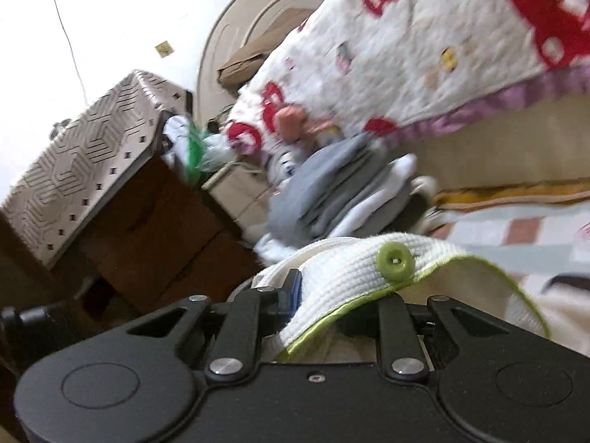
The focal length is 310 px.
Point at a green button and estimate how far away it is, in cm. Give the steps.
Pixel: (394, 261)
Edges: (395, 241), (395, 283)
Apparent size = 283 − 241 = 42 px
True size ≈ 1.3 cm
Distance from the camera = focal length × true size ÷ apparent size = 310 × 1.3 ÷ 42 = 9.6 cm
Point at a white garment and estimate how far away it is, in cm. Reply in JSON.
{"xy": [403, 166], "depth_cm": 57.5}
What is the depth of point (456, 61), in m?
0.437
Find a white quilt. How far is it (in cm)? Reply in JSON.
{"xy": [459, 10], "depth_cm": 37.1}
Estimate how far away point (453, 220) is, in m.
0.619
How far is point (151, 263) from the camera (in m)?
0.699
